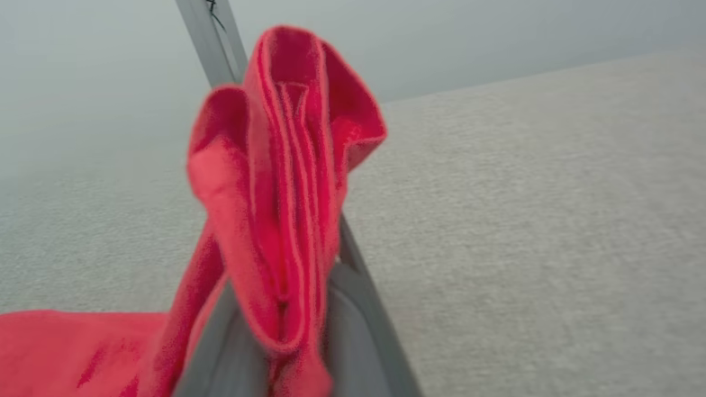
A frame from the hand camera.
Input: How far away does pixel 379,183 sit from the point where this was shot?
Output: I'd estimate 0.268 metres.
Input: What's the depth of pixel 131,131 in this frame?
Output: Approximately 0.678 metres.
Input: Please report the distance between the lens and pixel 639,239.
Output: Maybe 0.208 metres.
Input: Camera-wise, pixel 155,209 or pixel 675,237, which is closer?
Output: Pixel 675,237 is nearer the lens.
